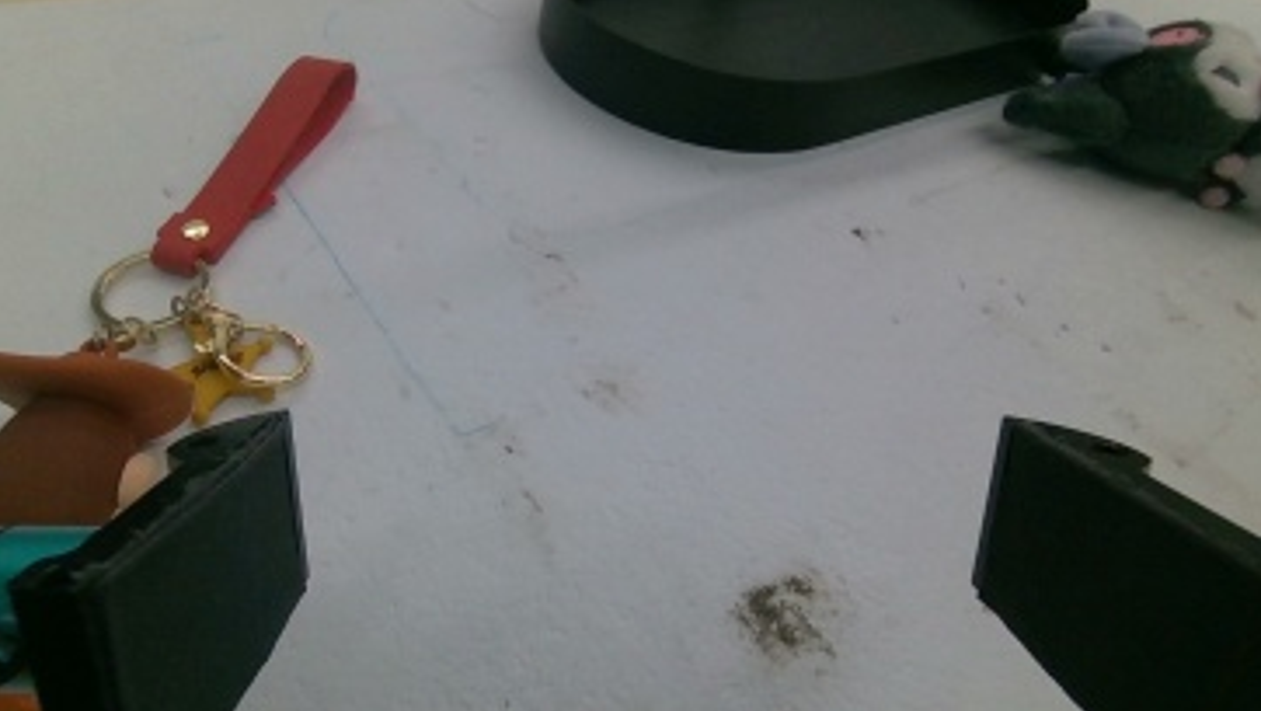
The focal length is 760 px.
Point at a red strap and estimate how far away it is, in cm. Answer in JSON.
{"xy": [245, 165], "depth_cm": 23.5}
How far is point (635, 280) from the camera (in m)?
0.24
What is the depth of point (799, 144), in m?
0.30
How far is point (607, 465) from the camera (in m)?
0.20
